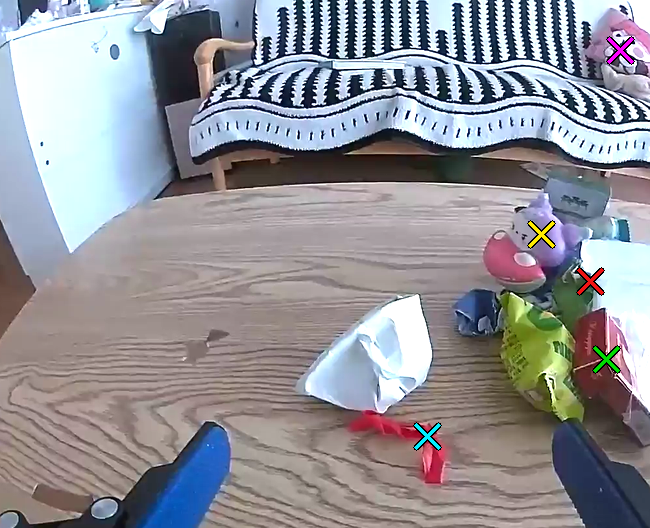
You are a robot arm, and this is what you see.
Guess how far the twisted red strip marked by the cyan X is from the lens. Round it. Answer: 0.21 m or so.
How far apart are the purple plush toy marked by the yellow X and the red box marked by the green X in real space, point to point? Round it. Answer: 0.10 m or so.
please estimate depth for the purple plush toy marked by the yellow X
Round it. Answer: Roughly 0.25 m from the viewpoint.
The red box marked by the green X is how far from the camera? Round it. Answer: About 0.18 m from the camera.
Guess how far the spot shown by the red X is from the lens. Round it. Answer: Estimated at 0.22 m.
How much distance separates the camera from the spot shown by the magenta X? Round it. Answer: About 1.06 m.
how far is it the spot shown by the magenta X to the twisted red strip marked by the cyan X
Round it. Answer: Looks like 1.65 m.
